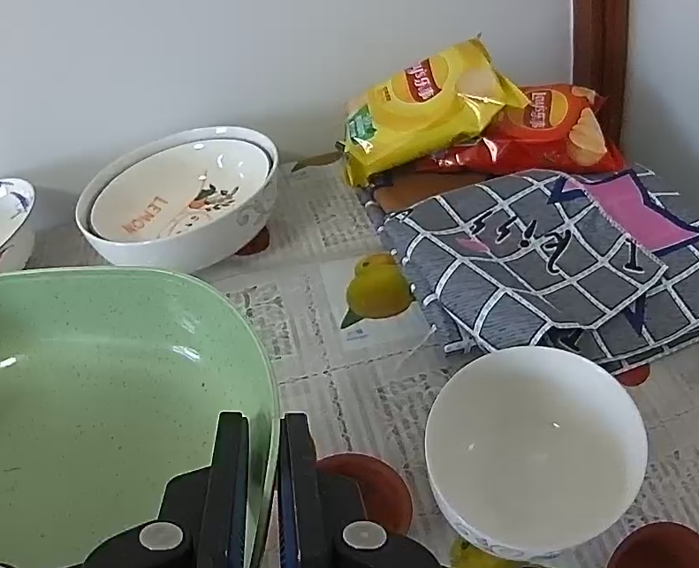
In terms of distance to the camera, which is greater: the spot at (56, 93) or the spot at (387, 450)? Tell me briefly. Answer: I think the spot at (56, 93).
Assess if the spot at (130, 143) is at a larger distance from the camera than the spot at (664, 186). True or false? Answer: true
Could you estimate how far the spot at (576, 204) is from the camera in millimeters? Roughly is fine. Tell me briefly. Answer: About 418 millimeters from the camera.
